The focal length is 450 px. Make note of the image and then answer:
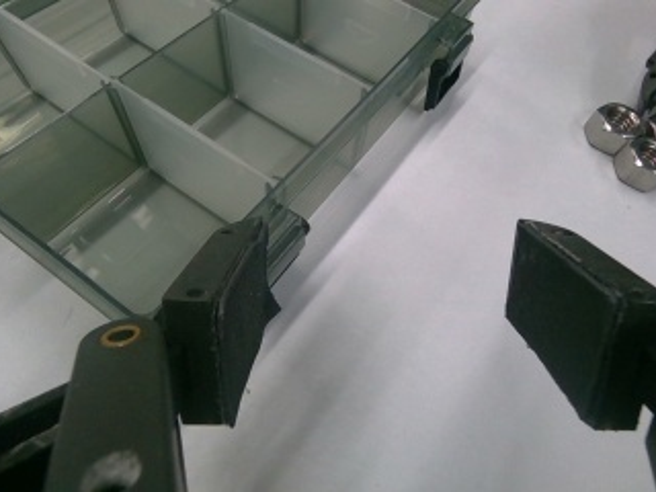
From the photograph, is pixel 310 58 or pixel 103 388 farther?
pixel 310 58

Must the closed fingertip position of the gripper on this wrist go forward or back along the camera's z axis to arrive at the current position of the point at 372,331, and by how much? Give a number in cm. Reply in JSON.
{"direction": "forward", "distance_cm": 3.9}

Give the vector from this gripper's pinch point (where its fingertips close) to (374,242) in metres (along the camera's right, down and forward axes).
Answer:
(0.003, -0.003, 0.055)

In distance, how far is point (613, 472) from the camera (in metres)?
0.134

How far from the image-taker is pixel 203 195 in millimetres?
156

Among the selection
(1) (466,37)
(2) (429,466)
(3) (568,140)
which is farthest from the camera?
(3) (568,140)

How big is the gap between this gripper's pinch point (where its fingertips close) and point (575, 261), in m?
0.045

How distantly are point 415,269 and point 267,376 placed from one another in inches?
2.52

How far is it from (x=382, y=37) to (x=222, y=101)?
72 mm

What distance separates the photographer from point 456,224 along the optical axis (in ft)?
0.567

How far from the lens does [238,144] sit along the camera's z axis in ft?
0.596

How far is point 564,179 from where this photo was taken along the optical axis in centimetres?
18.9

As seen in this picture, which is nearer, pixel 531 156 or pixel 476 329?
pixel 476 329

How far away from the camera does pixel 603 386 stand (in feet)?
0.227

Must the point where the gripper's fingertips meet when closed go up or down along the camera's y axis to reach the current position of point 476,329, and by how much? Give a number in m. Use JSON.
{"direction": "down", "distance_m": 0.027}

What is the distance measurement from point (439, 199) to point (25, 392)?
15.4 cm

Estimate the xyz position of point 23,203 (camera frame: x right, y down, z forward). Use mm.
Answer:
(-91, -13, 135)

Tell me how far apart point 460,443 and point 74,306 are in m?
0.129

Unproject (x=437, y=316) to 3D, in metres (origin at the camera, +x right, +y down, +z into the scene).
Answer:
(0.038, 0.025, 0.154)

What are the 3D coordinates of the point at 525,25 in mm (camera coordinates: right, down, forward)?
(109, -121, 239)

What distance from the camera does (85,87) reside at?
148mm

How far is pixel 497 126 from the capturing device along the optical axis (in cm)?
20.0

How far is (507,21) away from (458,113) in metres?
0.083

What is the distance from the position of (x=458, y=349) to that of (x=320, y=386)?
0.157ft

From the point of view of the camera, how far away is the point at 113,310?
104mm

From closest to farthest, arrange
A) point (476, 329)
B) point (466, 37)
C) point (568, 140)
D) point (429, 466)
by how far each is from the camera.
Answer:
point (429, 466)
point (476, 329)
point (466, 37)
point (568, 140)
